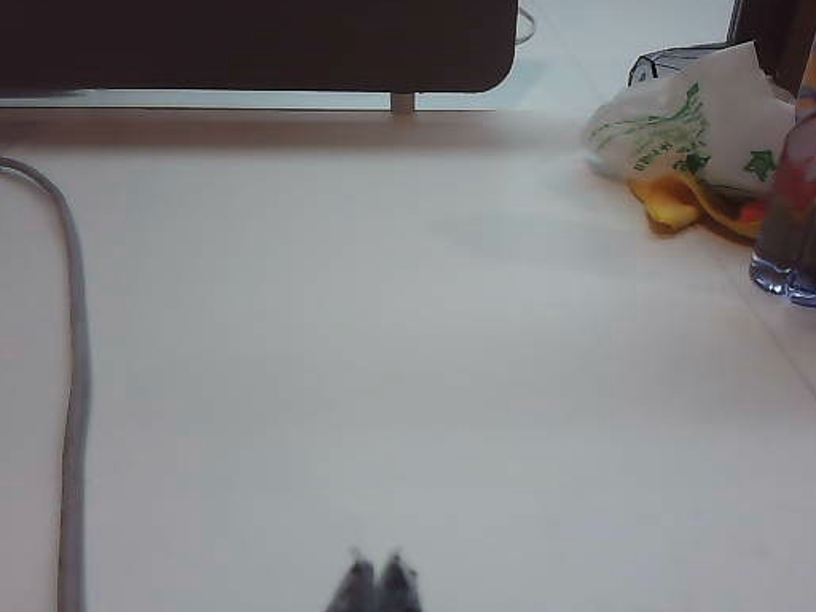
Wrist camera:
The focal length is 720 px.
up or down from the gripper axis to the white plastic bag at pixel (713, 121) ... down
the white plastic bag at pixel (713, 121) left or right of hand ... right
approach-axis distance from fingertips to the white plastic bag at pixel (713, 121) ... 0.37 metres
